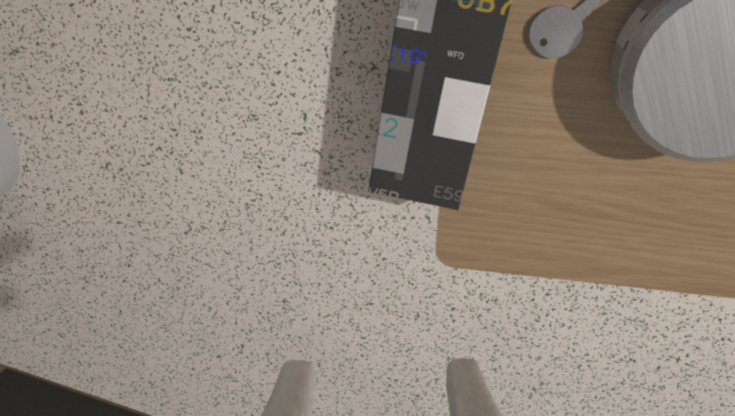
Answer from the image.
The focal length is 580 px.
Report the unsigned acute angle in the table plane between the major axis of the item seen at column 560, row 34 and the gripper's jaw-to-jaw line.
32 deg
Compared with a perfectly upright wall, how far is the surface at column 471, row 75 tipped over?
90 deg
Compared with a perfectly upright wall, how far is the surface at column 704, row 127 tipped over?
90 deg
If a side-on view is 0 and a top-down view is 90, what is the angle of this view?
60 deg
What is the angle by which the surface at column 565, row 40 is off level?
0 deg
